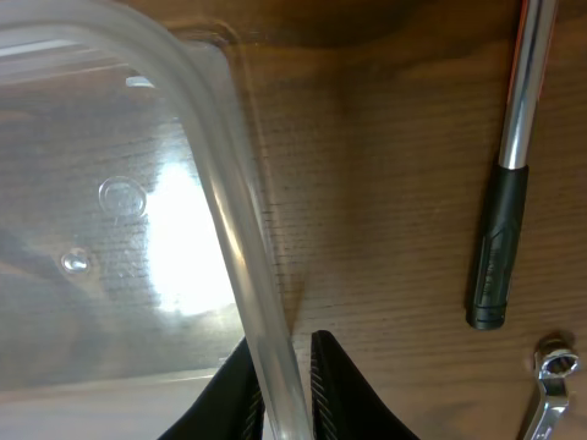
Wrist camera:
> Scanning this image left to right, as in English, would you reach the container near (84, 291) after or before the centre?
before
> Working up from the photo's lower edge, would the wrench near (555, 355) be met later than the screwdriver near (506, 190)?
no
